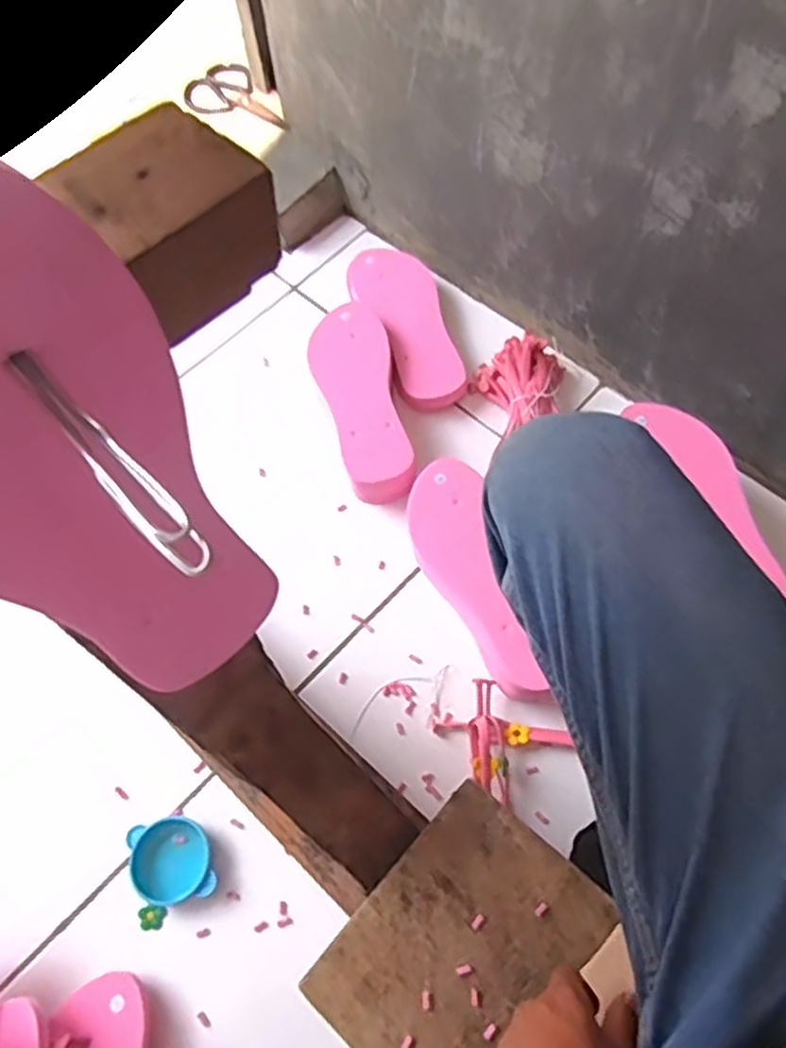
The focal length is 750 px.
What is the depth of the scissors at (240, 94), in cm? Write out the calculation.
Edge pixels: (184, 103), (284, 120)
Real size parallel to the image plane ~ 14.7 cm
Apparent size = sqrt((284 - 184)**2 + (120 - 103)**2) = 101 px
Distance = focal length * real size / apparent size = 750 * 14.7 / 101 = 109.2 cm
